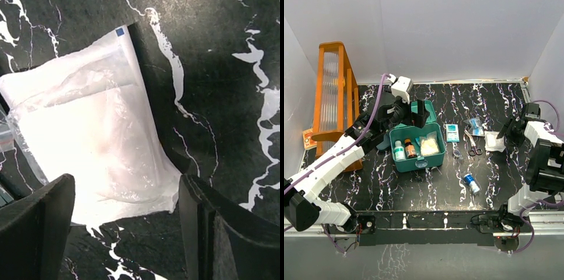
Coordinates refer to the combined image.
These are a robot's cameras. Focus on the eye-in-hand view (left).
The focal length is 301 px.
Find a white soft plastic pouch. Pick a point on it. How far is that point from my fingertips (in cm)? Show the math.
Where the fingertips would meet: at (126, 178), depth ~ 14.9 cm
White soft plastic pouch: at (92, 142), depth ~ 17.0 cm
Forward = object depth - fingertip depth = 17.0 - 14.9 = 2.1 cm
Right of the fingertips ~ -2.0 cm
Down from the fingertips ~ -1.8 cm
Distance = sqrt(forward**2 + right**2 + down**2) = sqrt(2.1**2 + (-2.0)**2 + (-1.8)**2) = 3.4 cm
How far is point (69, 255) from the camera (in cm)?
24.2
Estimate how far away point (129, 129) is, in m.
0.160
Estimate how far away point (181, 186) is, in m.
0.137
